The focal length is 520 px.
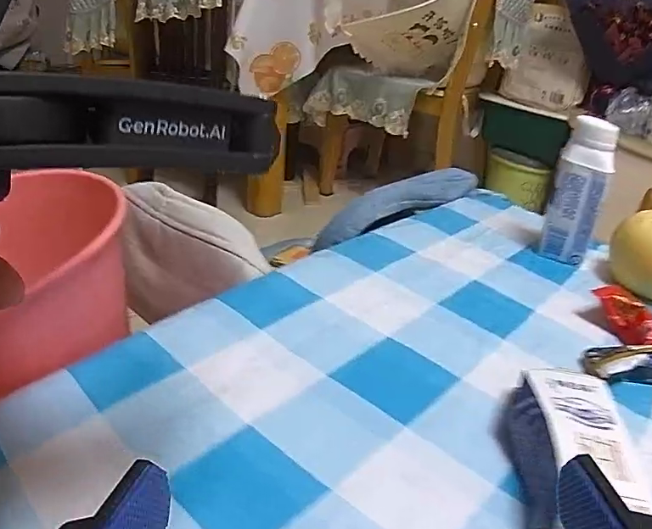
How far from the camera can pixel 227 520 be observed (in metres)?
0.198

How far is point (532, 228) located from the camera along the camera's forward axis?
514mm

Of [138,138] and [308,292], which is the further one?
[308,292]

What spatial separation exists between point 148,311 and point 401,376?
280 millimetres

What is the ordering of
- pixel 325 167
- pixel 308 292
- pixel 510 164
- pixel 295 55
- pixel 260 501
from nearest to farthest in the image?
pixel 260 501
pixel 308 292
pixel 295 55
pixel 510 164
pixel 325 167

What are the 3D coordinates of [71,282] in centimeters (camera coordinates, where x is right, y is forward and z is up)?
(-14.5, 27.4, -0.7)

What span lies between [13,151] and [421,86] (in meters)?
1.433

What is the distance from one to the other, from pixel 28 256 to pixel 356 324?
29.4 cm

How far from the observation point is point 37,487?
0.198m

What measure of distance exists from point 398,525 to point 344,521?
0.078 feet

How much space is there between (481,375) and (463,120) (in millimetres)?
1378

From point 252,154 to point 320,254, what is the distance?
11.38 inches

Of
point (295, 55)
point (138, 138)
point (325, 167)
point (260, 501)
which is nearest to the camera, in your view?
point (138, 138)

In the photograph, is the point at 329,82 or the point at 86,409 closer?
the point at 86,409

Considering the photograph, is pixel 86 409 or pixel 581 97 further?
pixel 581 97

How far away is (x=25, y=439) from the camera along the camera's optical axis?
22.1 cm

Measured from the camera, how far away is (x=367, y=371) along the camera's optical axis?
294 mm

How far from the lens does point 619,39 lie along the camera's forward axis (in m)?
1.166

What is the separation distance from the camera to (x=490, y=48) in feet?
4.378

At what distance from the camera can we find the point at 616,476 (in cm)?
19.3

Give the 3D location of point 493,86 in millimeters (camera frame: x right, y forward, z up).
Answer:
(530, 1572, 592)

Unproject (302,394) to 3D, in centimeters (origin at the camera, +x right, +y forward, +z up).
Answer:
(-1.3, 27.3, -6.9)

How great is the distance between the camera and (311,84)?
1563 millimetres
